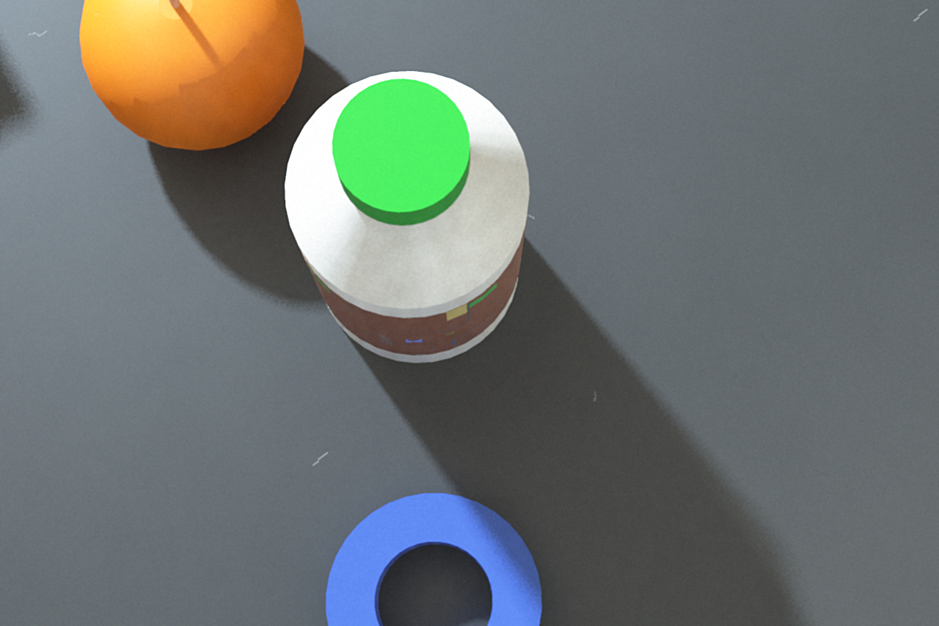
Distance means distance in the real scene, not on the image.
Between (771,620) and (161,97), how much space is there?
22.1 cm

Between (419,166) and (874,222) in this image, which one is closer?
(419,166)

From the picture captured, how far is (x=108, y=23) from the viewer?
44.5 cm

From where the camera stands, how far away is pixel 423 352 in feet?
1.52

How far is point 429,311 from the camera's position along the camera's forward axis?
401 mm

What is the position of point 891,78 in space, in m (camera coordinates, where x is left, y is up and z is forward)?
(-0.125, 0.070, 0.496)

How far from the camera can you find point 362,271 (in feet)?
1.27

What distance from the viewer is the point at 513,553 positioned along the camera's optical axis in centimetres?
45.3

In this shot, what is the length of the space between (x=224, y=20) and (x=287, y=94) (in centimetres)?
3.3

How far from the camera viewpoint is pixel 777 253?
1.598ft

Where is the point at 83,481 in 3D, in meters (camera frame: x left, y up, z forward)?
(0.109, -0.048, 0.476)

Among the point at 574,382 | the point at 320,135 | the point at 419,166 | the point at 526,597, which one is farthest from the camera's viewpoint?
the point at 574,382

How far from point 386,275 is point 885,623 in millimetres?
184

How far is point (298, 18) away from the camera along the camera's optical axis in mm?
464

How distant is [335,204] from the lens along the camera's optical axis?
1.250 feet

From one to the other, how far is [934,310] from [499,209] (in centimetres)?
16.0

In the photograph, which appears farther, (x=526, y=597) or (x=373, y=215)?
(x=526, y=597)
